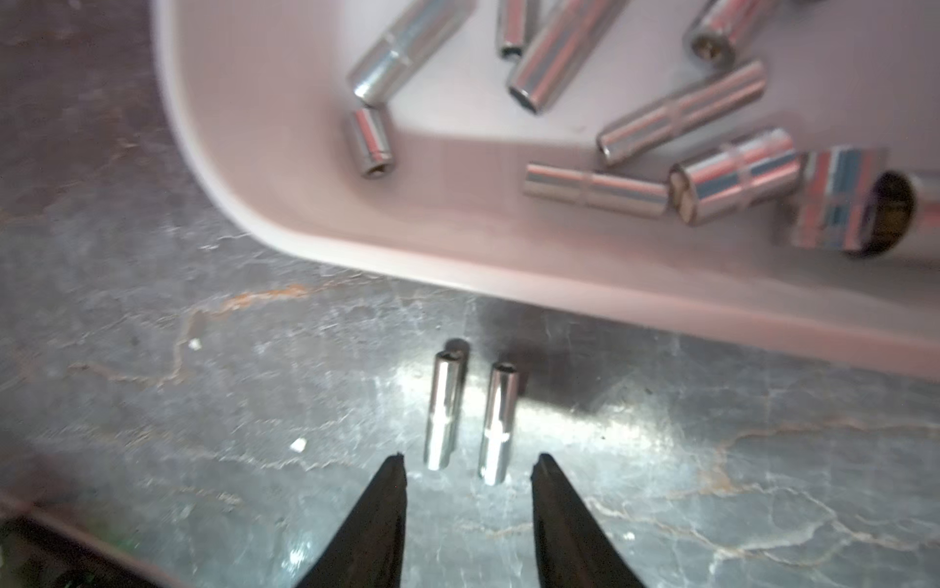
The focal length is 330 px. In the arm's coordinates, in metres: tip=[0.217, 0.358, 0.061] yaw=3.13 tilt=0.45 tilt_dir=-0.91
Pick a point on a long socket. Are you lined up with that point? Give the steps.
Long socket: pixel (504, 378)
Spot straight below the gripper: (495, 410)
Gap right in the image ≈ 0.004 m
Gap up in the image ≈ 0.012 m
Image right, in the arm's axes = (cos(yaw), sin(yaw)) = (cos(3.13), sin(3.13)) = (-1.000, 0.012)
Image up, in the arm's axes = (-sin(yaw), cos(yaw)) = (-0.012, -1.000)
Move = gap right · image right + gap up · image up = 0.004 · (-1.000, 0.012) + 0.012 · (-0.012, -1.000) = (-0.004, -0.012) m
Target = tip + move = (0.217, 0.358) + (-0.004, -0.012) = (0.213, 0.346) m
Distance to move = √((-0.004)² + (-0.012)²) = 0.013 m
Lined up (within 0.02 m)? 0.013 < 0.02, so yes
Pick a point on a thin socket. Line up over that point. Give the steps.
Thin socket: pixel (595, 190)
Spot straight below the gripper: (495, 410)
Gap right in the image ≈ 0.034 m
Gap up in the image ≈ 0.079 m
Image right, in the arm's axes = (cos(yaw), sin(yaw)) = (cos(3.13), sin(3.13)) = (-1.000, 0.012)
Image up, in the arm's axes = (-sin(yaw), cos(yaw)) = (-0.012, -1.000)
Move = gap right · image right + gap up · image up = 0.034 · (-1.000, 0.012) + 0.079 · (-0.012, -1.000) = (-0.035, -0.079) m
Target = tip + move = (0.217, 0.358) + (-0.035, -0.079) = (0.182, 0.279) m
Distance to move = √((-0.035)² + (-0.079)²) = 0.086 m
Lined up already (within 0.02 m)? 0.086 ≥ 0.02, so no
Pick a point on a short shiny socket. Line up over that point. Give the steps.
Short shiny socket: pixel (749, 172)
Spot straight below the gripper: (495, 410)
Gap right in the image ≈ 0.076 m
Gap up in the image ≈ 0.082 m
Image right, in the arm's axes = (cos(yaw), sin(yaw)) = (cos(3.13), sin(3.13)) = (-1.000, 0.012)
Image up, in the arm's axes = (-sin(yaw), cos(yaw)) = (-0.012, -1.000)
Move = gap right · image right + gap up · image up = 0.076 · (-1.000, 0.012) + 0.082 · (-0.012, -1.000) = (-0.077, -0.081) m
Target = tip + move = (0.217, 0.358) + (-0.077, -0.081) = (0.140, 0.277) m
Distance to move = √((-0.077)² + (-0.081)²) = 0.112 m
Lined up already (within 0.02 m)? 0.112 ≥ 0.02, so no
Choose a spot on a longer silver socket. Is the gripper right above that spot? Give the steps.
Longer silver socket: pixel (716, 96)
Spot straight below the gripper: (495, 410)
Gap right in the image ≈ 0.069 m
Gap up in the image ≈ 0.106 m
Image right, in the arm's axes = (cos(yaw), sin(yaw)) = (cos(3.13), sin(3.13)) = (-1.000, 0.012)
Image up, in the arm's axes = (-sin(yaw), cos(yaw)) = (-0.012, -1.000)
Move = gap right · image right + gap up · image up = 0.069 · (-1.000, 0.012) + 0.106 · (-0.012, -1.000) = (-0.070, -0.105) m
Target = tip + move = (0.217, 0.358) + (-0.070, -0.105) = (0.147, 0.253) m
Distance to move = √((-0.070)² + (-0.105)²) = 0.126 m
Lined up (within 0.02 m)? 0.126 ≥ 0.02, so no
